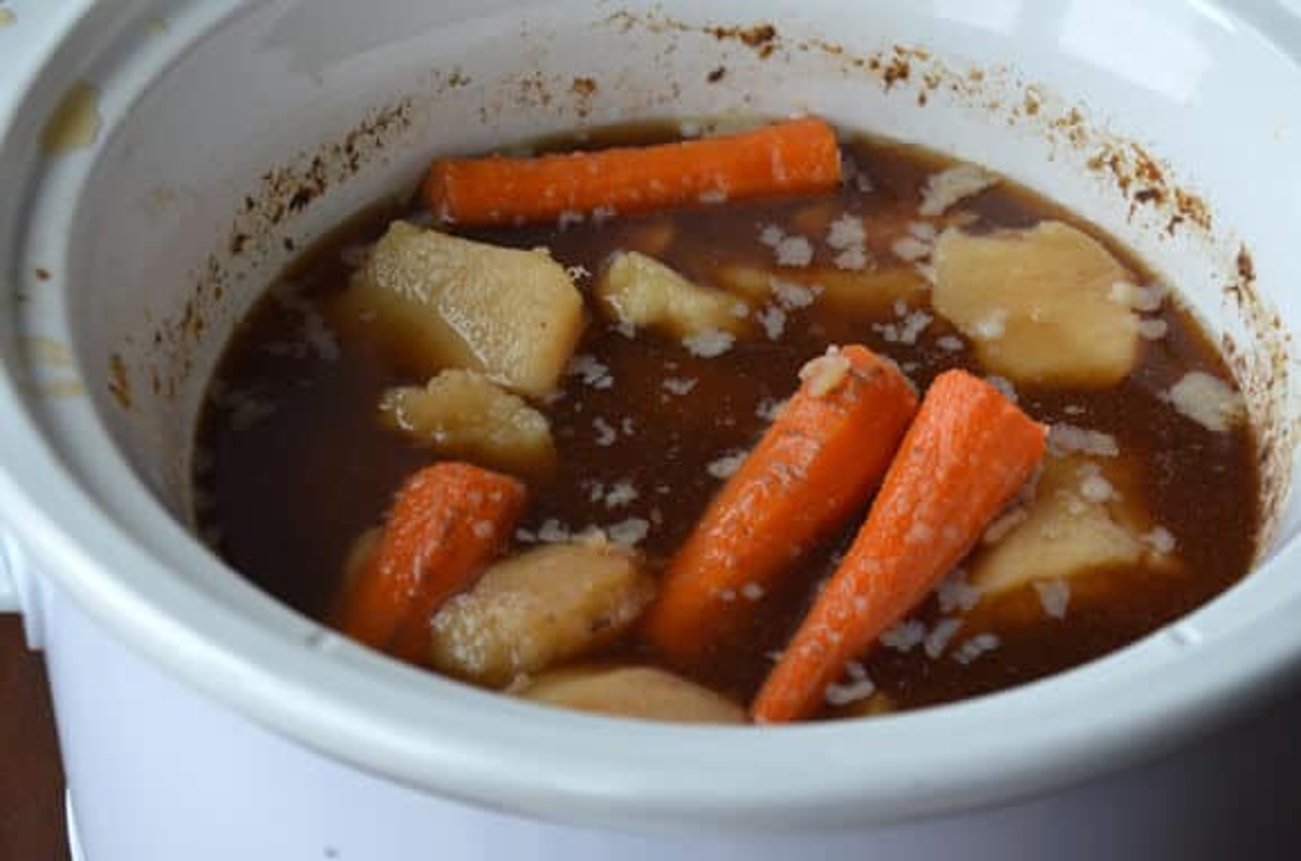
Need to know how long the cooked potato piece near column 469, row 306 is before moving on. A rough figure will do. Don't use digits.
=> Six centimetres
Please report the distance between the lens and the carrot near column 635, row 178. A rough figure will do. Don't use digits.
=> Seventy centimetres
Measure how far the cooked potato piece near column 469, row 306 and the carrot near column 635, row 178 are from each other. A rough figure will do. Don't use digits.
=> Eight centimetres
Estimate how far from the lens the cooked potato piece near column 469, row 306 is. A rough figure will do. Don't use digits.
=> Sixty-five centimetres
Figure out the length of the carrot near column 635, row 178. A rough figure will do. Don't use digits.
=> Eleven centimetres
